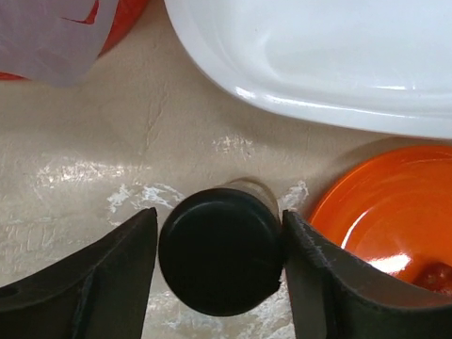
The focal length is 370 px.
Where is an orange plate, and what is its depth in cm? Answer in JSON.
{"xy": [374, 201], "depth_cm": 21.0}
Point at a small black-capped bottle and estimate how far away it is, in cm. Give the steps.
Pixel: (221, 258)
Edges: (214, 187), (226, 315)
Span in pixels = sqrt((226 - 214)**2 + (315 - 187)**2) = 129 px
True span ~ 4.1 cm
Depth = focal length * true span / span in pixels = 370 * 4.1 / 129 = 11.8 cm
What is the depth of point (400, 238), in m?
0.212
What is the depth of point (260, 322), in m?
0.217
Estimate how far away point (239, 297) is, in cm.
11.5
